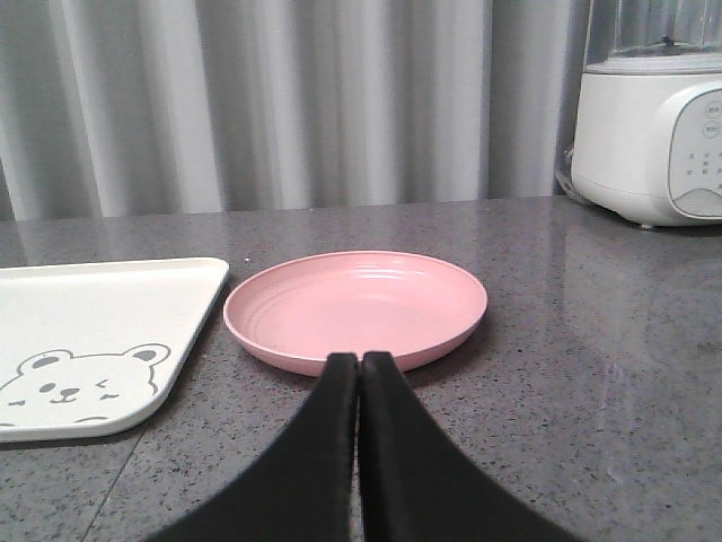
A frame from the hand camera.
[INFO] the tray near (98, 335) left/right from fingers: Left: 19.5 cm
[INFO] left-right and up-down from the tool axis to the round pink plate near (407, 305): Right: 4.1 cm, down: 12.8 cm
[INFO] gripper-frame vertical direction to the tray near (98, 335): Down
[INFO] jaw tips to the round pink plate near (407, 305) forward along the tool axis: 30.2 cm
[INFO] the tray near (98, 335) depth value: 42.7 cm
